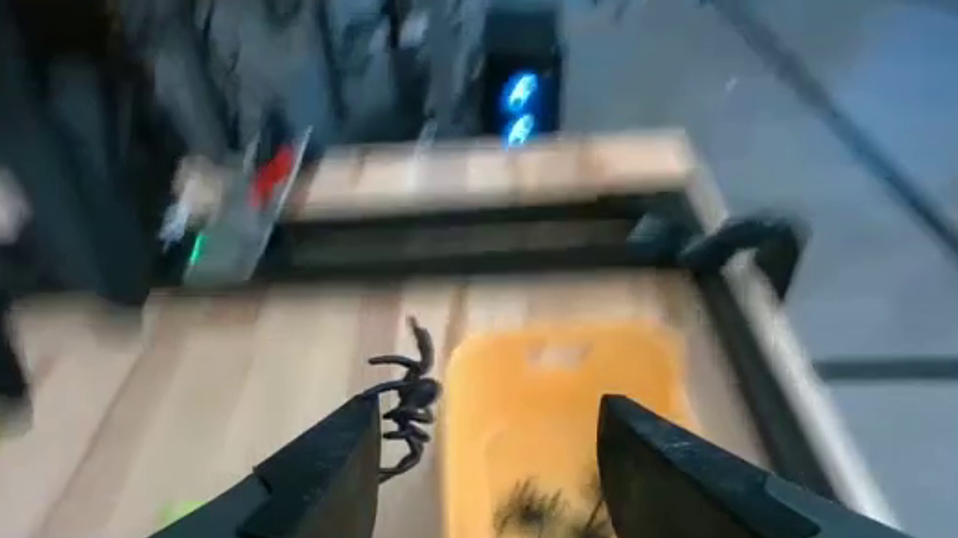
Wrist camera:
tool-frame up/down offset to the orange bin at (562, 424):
down 9.6 cm
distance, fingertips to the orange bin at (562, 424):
19.9 cm
